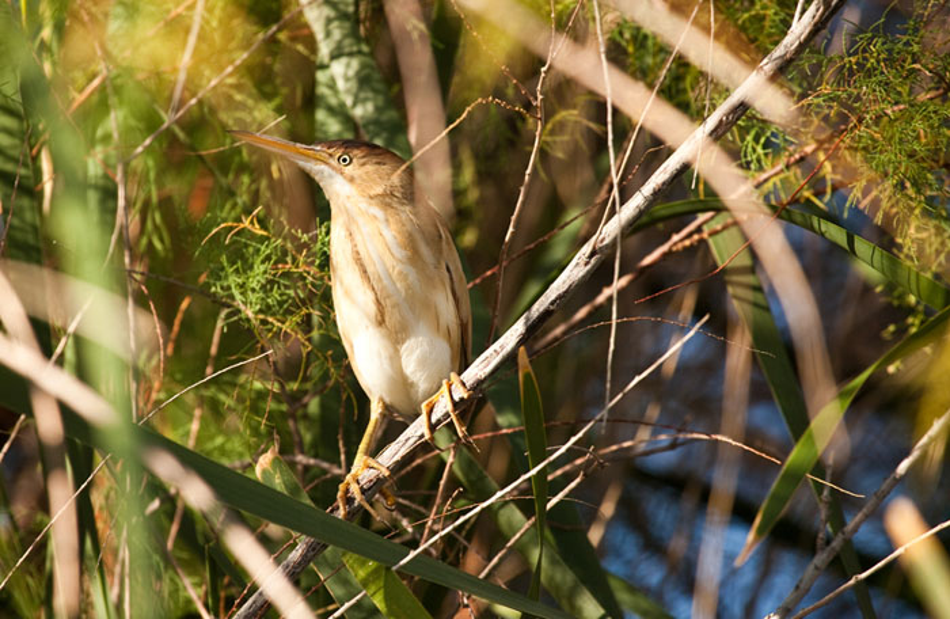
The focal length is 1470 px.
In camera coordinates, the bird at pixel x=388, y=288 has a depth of 97.8 centimetres.
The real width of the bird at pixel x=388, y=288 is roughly 8.8 centimetres.
